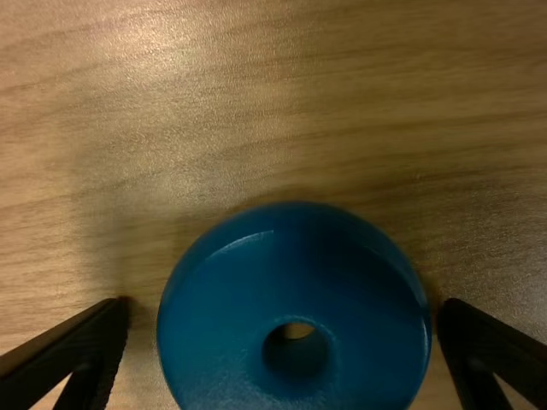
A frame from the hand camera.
Input: How far from the camera would you say the spot at (291,322) is?
Output: Roughly 7.4 cm.
Input: Calculate the distance from the spot at (497,81) to the spot at (290,78).
Output: Around 5.1 cm.
Input: What depth would a depth sensor at the camera report for the spot at (397,57)?
Output: Maybe 8.0 cm.
Input: What is the distance between the camera and the spot at (199,376)?
Output: Its depth is about 7.7 cm.
